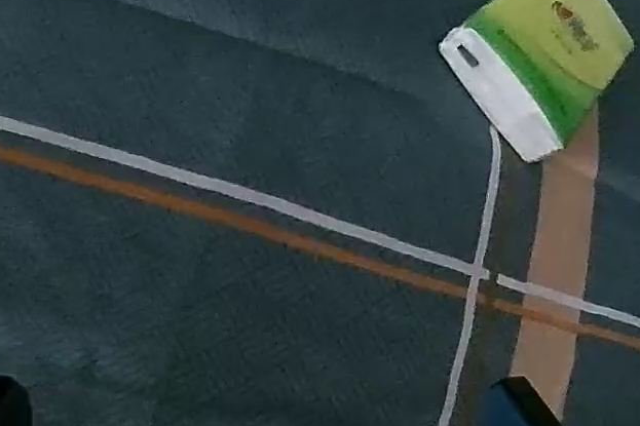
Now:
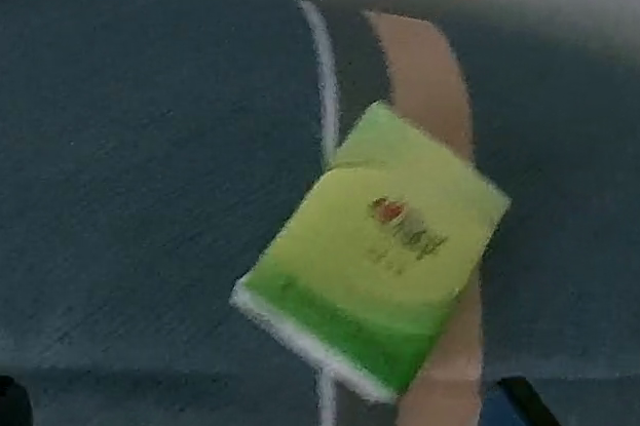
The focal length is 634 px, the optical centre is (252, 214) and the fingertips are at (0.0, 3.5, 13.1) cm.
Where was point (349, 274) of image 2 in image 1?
[539, 39]
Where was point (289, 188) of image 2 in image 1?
out of view
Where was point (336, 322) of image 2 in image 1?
[529, 67]
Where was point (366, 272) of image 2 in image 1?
[549, 42]
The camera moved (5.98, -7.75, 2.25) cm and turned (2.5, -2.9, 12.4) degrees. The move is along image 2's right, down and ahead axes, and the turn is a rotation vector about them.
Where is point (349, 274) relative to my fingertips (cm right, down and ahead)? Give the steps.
In image 1: (539, 39)
Lens distortion: too large to triangulate
Estimated depth ≈ 14.8 cm
Right of the camera = (x - centre x) · depth / focal length = (349 - 252) · 14.8 / 634 = 2.3 cm
Down from the camera = (y - centre y) · depth / focal length = (274 - 214) · 14.8 / 634 = 1.4 cm
Offset = (right, down, depth) - fingertips = (2.3, 1.4, 14.8) - (0.0, 3.5, 13.1) = (2.3, -2.1, 1.7) cm
Between the fingers? no
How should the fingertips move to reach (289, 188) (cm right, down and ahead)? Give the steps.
In image 1: out of view, so can't triangulate
Estimated depth ≈ 17.4 cm
Right of the camera = (x - centre x) · depth / focal length = (289 - 252) · 17.4 / 634 = 1.0 cm
Down from the camera = (y - centre y) · depth / focal length = (188 - 214) · 17.4 / 634 = -0.7 cm
Offset = (right, down, depth) - fingertips = (1.0, -0.7, 17.4) - (0.0, 3.5, 13.1) = (1.0, -4.2, 4.3) cm
Between the fingers? no
